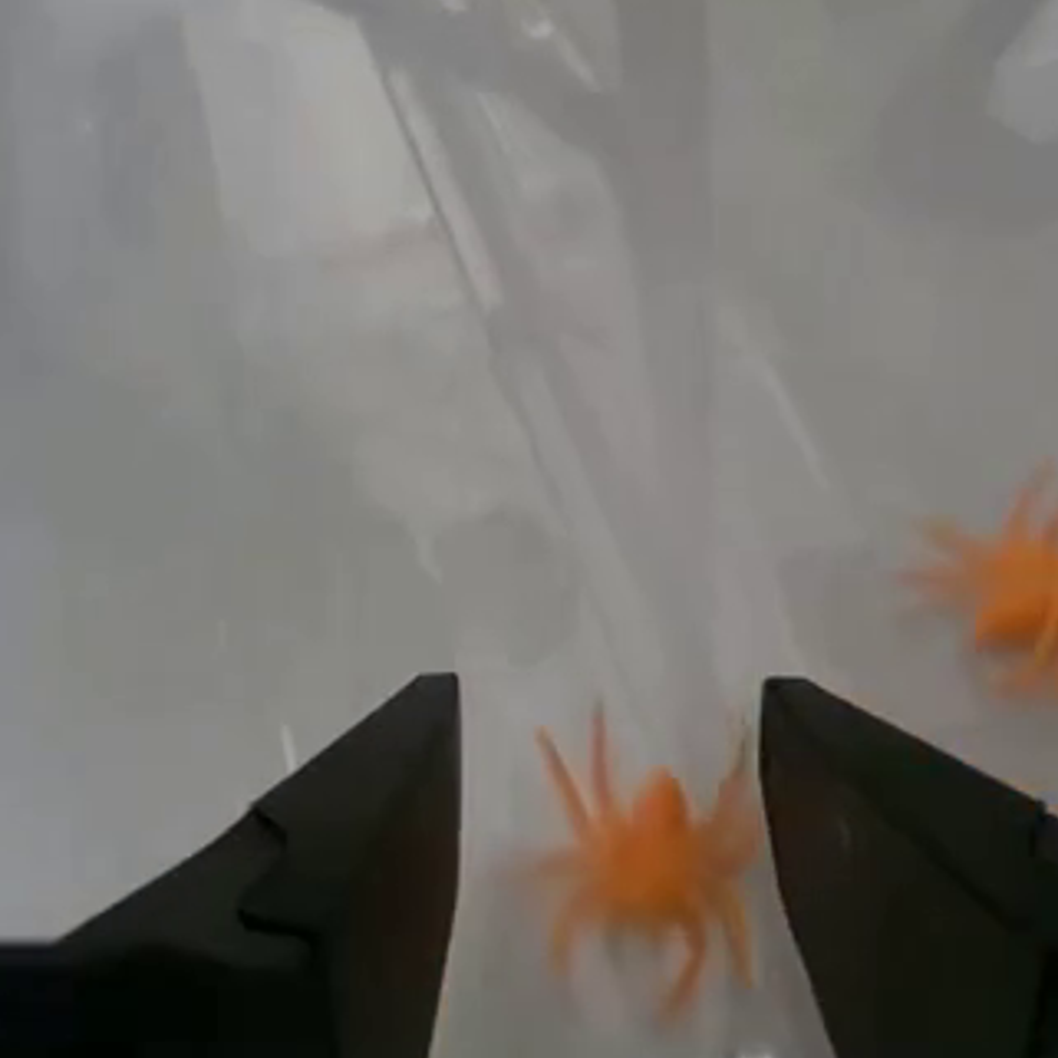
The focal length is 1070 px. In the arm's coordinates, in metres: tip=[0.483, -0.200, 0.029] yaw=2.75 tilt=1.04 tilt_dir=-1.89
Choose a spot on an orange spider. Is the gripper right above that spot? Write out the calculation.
Orange spider: pixel (650, 868)
Spot straight below the gripper: (624, 795)
Gap right in the picture: about 0.003 m
Gap up in the picture: about -0.009 m
Picture right, in the arm's axes = (cos(yaw), sin(yaw)) = (cos(2.75), sin(2.75)) = (-0.924, 0.382)
Picture up, in the arm's axes = (-sin(yaw), cos(yaw)) = (-0.382, -0.924)
Move = gap right * picture right + gap up * picture up = 0.003 * (-0.924, 0.382) + (-0.009) * (-0.382, -0.924) = (0.001, 0.009) m
Target = tip + move = (0.483, -0.200) + (0.001, 0.009) = (0.484, -0.191) m
Length of the move = sqrt(0.001^2 + 0.009^2) = 0.009 m
Lined up (within 0.02 m)? 0.009 < 0.02, so yes
